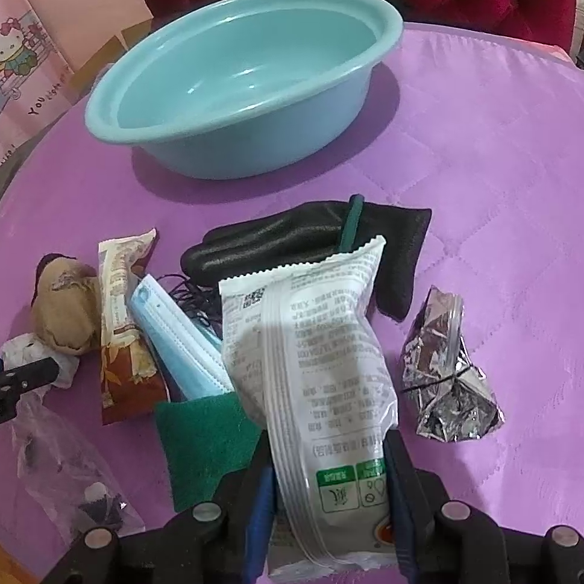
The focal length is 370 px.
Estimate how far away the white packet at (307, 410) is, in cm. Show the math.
True span ≈ 4.6 cm
Endpoints: (249, 415), (397, 403)
Apparent span = √((397 - 249)² + (415 - 403)²) = 148 px
Depth = focal length × true span / apparent span = 370 × 4.6 / 148 = 11.5 cm
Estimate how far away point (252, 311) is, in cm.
12.8
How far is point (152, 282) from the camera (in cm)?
19.3
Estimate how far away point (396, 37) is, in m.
0.187
